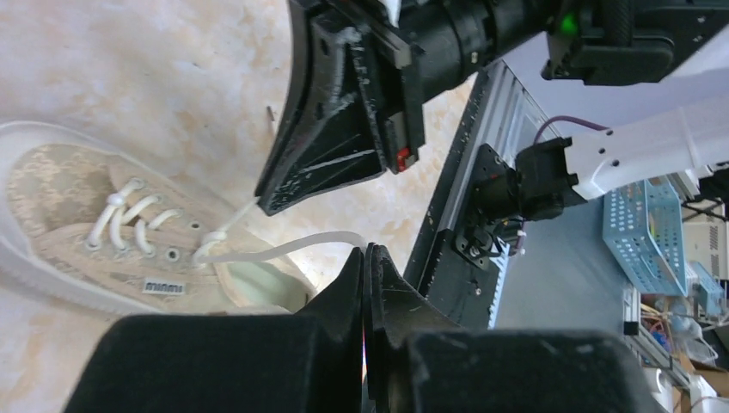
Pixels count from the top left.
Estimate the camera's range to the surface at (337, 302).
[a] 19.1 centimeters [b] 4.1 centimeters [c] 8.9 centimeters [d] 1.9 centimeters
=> c
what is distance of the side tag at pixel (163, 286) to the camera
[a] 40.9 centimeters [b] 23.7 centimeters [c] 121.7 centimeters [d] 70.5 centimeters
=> b
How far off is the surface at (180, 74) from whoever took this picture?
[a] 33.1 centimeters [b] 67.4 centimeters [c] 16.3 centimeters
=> a
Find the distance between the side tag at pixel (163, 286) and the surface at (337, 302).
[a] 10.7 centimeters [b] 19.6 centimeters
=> b
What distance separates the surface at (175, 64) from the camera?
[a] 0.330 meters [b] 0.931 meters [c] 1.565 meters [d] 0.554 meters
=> a
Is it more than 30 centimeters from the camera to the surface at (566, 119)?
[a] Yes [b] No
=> a
